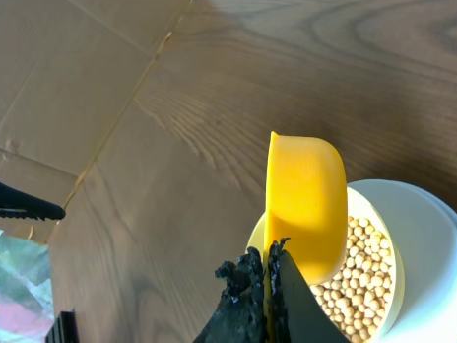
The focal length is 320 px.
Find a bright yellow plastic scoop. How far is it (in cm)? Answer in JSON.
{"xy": [305, 183], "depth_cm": 12.2}
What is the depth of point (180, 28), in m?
0.832
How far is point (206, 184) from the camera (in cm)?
47.3
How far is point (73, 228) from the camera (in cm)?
77.8
